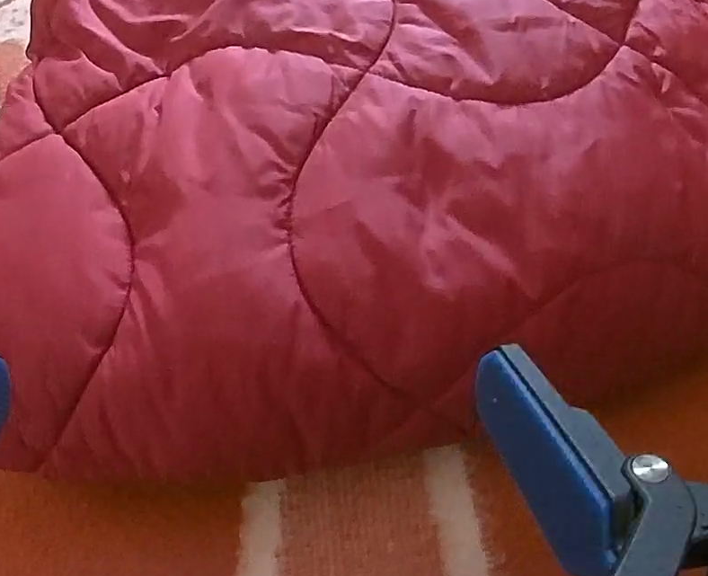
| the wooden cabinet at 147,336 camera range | not in frame |
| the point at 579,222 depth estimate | 18 cm |
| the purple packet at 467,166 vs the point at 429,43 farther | no purple packet visible |
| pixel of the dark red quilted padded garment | 386,178 |
